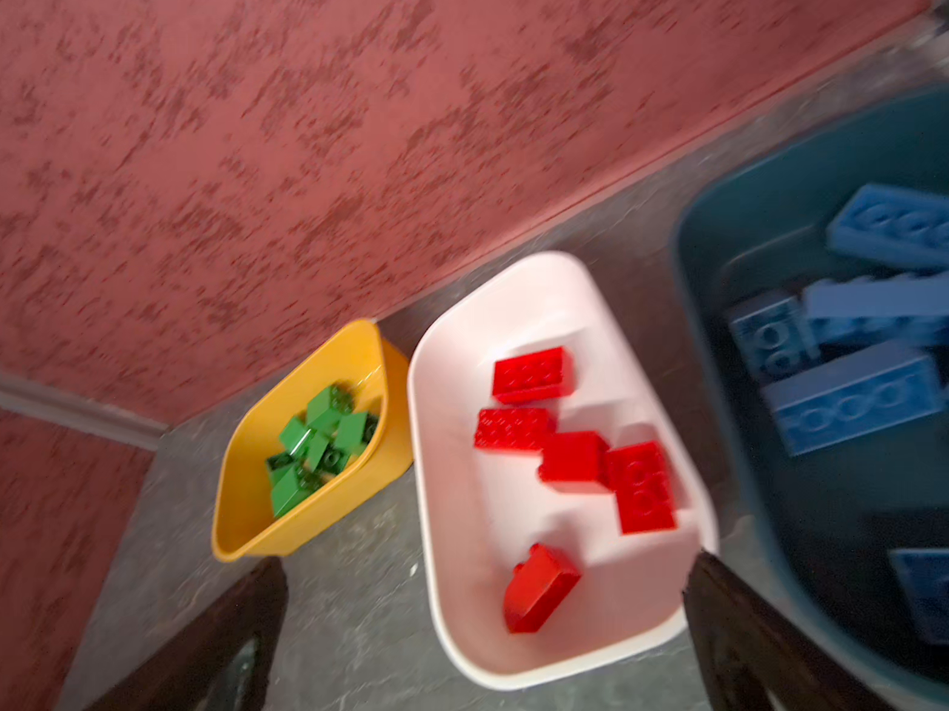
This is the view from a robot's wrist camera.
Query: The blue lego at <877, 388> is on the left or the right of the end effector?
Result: right
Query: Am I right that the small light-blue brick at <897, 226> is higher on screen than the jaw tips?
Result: yes
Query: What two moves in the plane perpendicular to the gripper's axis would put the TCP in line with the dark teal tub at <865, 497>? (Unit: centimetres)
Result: right: 19.0 cm and down: 6.3 cm
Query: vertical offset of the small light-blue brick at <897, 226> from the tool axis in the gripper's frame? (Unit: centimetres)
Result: up: 4.2 cm
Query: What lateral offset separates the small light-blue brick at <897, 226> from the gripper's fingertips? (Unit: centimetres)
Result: right: 23.4 cm
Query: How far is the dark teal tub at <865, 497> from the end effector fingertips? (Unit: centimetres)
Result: 21.7 cm
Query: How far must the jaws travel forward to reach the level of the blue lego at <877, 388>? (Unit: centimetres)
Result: 10.3 cm
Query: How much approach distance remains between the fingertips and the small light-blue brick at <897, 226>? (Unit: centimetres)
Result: 16.6 cm
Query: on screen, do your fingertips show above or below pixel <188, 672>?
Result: above
